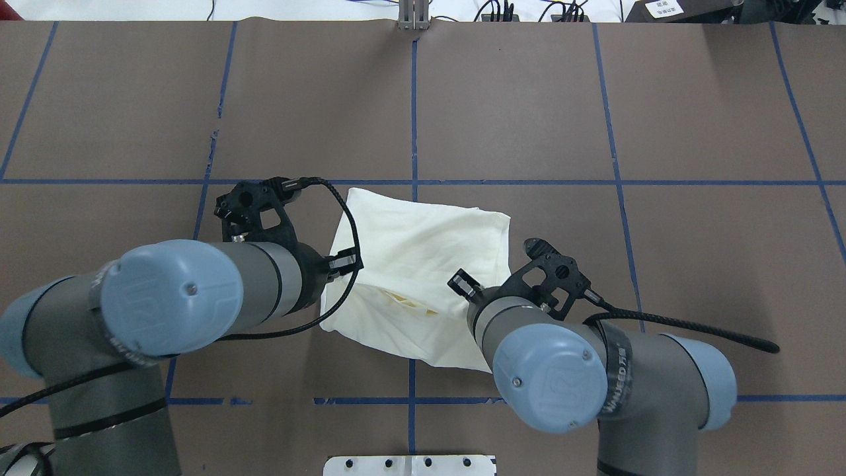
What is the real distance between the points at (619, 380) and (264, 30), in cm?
101.3
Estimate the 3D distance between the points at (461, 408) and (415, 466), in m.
0.114
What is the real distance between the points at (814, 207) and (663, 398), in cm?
79.8
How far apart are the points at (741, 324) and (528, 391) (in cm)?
67.3
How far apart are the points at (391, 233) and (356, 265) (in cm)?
31.2
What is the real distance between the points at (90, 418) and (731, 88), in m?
1.193
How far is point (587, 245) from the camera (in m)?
0.859
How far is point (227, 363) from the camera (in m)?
0.772
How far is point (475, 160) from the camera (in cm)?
92.2
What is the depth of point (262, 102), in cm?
96.5
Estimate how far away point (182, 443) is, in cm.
73.1
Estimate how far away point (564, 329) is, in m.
0.360
